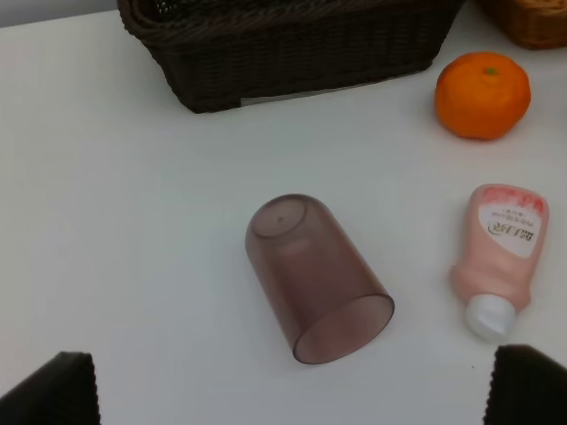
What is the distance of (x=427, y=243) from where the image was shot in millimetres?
413

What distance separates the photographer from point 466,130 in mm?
463

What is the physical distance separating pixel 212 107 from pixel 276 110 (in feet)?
0.173

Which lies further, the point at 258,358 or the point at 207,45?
the point at 207,45

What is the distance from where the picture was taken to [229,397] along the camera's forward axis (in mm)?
345

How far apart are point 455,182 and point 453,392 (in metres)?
0.165

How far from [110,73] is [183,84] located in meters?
0.104

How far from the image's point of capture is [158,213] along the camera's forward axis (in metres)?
0.434

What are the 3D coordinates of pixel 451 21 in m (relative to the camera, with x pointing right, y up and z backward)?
(0.131, 0.149, -0.479)

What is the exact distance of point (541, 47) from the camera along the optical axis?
1.744 feet

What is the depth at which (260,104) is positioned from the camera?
0.510 meters

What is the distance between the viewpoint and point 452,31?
569mm

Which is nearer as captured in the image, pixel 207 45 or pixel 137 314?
pixel 137 314

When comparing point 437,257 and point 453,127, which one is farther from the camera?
point 453,127

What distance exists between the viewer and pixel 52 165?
0.466 metres

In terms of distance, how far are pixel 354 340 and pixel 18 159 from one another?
0.974 ft

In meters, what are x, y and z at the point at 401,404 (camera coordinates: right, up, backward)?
(0.066, -0.108, -0.341)

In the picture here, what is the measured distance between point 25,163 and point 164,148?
106 mm

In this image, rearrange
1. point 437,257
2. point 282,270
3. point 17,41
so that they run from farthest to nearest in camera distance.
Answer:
point 17,41
point 437,257
point 282,270

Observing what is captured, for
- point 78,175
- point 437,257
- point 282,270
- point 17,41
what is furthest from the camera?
point 17,41

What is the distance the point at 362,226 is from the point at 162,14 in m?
0.270

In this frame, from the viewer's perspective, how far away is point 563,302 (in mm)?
381

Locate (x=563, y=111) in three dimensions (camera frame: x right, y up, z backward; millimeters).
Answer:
(225, 81, -495)
